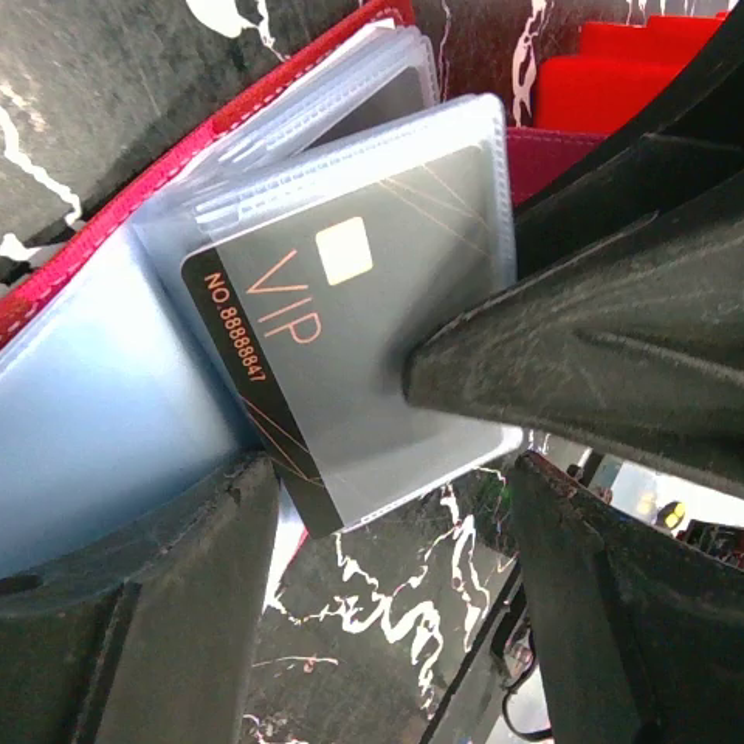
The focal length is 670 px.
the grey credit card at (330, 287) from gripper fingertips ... 2 inches
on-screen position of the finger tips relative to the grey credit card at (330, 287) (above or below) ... below
